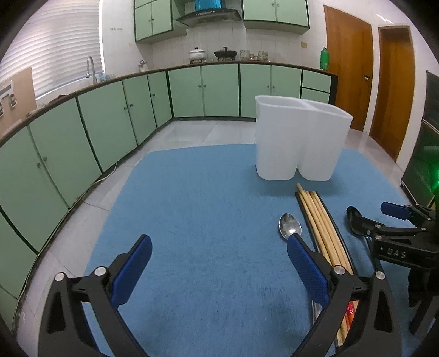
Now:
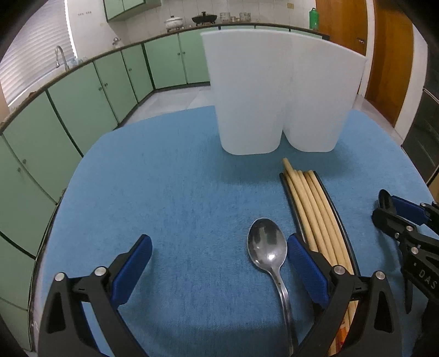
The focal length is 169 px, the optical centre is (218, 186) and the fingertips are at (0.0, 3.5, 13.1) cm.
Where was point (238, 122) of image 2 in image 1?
[271, 158]
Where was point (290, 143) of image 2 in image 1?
[301, 174]
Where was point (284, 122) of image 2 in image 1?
[298, 160]
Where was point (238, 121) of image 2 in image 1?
[271, 157]
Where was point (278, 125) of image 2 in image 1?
[294, 162]
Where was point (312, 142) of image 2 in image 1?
[316, 174]
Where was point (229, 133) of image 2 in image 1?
[264, 164]
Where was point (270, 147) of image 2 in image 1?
[288, 176]
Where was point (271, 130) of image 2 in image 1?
[290, 165]
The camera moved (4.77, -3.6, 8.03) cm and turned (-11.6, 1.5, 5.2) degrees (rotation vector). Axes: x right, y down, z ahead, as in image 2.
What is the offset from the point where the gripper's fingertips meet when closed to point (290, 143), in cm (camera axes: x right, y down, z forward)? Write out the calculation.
Same point in image 1: (301, 174)
Lens distortion: too large to triangulate
Estimated depth ≈ 17.3 cm
Right of the camera ≈ 8.1 cm
Down from the camera ≈ -4.9 cm
From the fingertips = (right, down, depth) - fingertips = (8.1, -4.9, 17.3) - (0.0, 3.5, 13.1) = (8.1, -8.4, 4.2) cm
Would closing now pinch that exact spot? no
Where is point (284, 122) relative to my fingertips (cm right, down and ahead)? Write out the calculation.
Same point in image 1: (298, 160)
Lens distortion: too large to triangulate
Estimated depth ≈ 15.9 cm
Right of the camera ≈ 6.9 cm
Down from the camera ≈ -6.7 cm
From the fingertips = (right, down, depth) - fingertips = (6.9, -6.7, 15.9) - (0.0, 3.5, 13.1) = (6.9, -10.2, 2.8) cm
Would closing now pinch that exact spot? no
